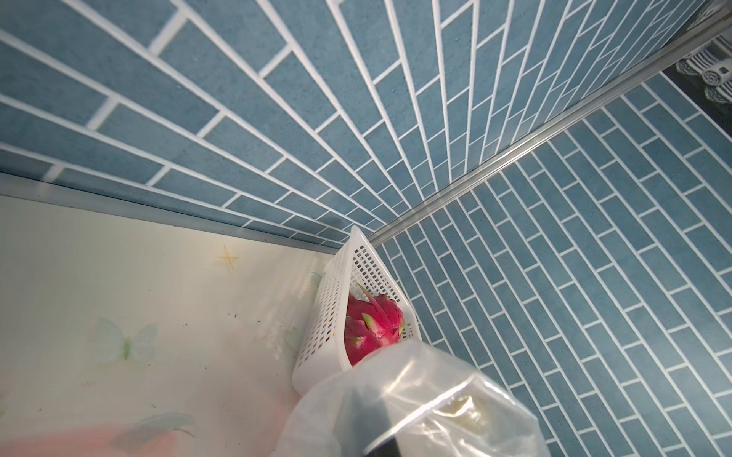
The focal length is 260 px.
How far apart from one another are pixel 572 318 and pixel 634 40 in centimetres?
52.0

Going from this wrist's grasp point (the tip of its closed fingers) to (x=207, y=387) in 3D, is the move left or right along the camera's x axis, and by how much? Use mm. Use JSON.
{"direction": "left", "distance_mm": 138}

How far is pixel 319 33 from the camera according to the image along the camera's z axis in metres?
0.209

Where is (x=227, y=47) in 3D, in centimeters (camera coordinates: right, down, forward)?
(-9.6, -13.6, 18.8)

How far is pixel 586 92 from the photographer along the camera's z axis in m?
0.574

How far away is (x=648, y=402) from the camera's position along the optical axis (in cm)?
52.7

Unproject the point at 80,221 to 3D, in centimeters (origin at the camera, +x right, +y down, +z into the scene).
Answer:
(-23.1, -1.9, 21.2)

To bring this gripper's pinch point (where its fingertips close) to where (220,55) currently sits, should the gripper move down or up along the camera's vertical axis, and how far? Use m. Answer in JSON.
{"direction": "up", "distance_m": 0.183}

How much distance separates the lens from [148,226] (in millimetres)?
260

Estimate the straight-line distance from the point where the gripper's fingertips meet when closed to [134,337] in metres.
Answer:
0.213

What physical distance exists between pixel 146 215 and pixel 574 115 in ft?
2.772

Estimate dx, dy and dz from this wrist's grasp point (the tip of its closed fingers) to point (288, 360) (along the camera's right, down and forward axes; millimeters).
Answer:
(-91, 92, 241)

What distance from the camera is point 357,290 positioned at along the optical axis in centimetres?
56.8

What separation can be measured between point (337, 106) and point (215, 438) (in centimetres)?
32.3

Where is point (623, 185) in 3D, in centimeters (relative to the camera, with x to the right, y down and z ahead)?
(59.5, -12.5, 57.2)

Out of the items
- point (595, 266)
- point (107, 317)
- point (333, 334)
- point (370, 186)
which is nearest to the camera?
point (107, 317)

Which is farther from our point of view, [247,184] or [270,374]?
[247,184]

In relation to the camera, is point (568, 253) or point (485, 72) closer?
point (485, 72)

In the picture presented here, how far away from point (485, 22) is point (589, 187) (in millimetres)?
522

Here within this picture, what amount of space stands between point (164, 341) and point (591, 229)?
802mm

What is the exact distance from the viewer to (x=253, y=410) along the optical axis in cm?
26.3

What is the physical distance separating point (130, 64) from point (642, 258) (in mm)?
865

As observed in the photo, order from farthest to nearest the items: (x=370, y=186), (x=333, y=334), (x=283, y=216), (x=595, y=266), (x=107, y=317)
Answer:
(x=595, y=266) → (x=370, y=186) → (x=283, y=216) → (x=333, y=334) → (x=107, y=317)

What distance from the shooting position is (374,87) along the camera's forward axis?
28.4cm

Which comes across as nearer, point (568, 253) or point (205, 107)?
point (205, 107)

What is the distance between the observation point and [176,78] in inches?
7.54

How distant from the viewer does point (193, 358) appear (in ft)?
0.780
